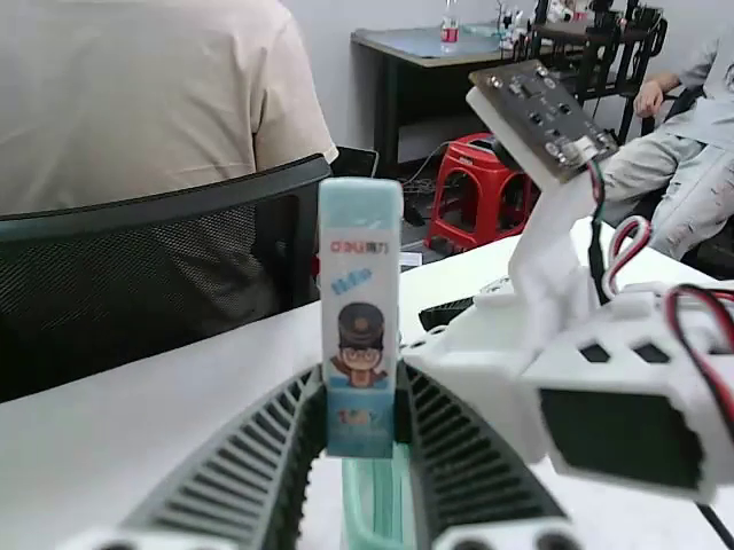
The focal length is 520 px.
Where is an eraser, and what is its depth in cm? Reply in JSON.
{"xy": [361, 298], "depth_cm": 12.0}
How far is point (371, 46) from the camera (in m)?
2.194
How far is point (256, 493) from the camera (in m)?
0.087
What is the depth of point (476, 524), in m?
0.082
